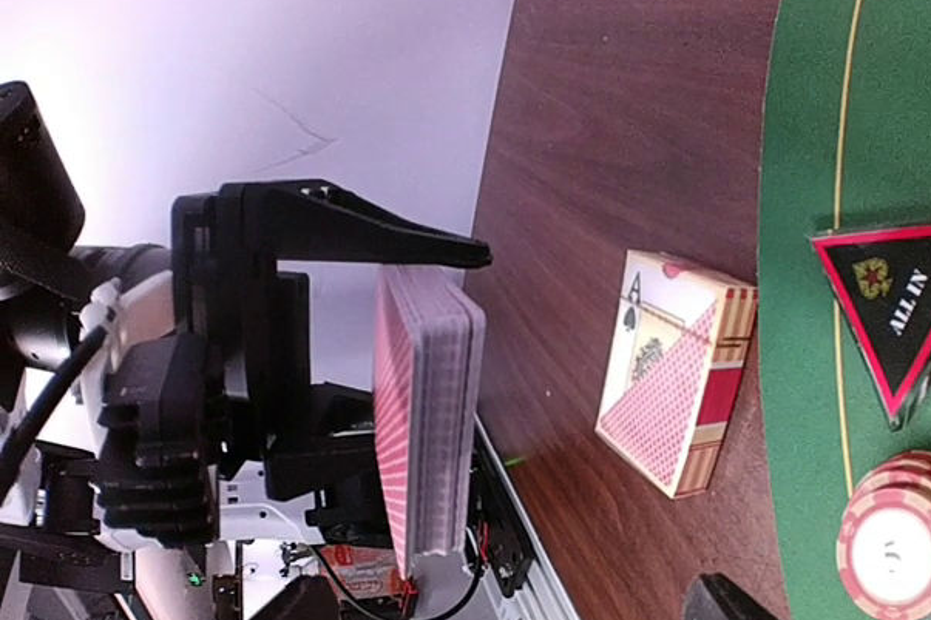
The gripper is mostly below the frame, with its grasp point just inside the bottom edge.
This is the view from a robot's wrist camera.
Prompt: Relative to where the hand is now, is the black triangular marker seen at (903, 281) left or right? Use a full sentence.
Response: Horizontally, the black triangular marker seen at (903, 281) is offset from the gripper to the right.

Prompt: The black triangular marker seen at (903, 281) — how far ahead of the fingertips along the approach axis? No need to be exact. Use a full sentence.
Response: Ignoring sideways offset, the black triangular marker seen at (903, 281) is ahead of the fingertips along the approach axis by 49 millimeters.

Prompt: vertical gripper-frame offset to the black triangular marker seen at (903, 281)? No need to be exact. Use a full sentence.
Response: In the eye-in-hand camera, the up/down gap between the gripper's aim and the black triangular marker seen at (903, 281) is 53 millimeters up.

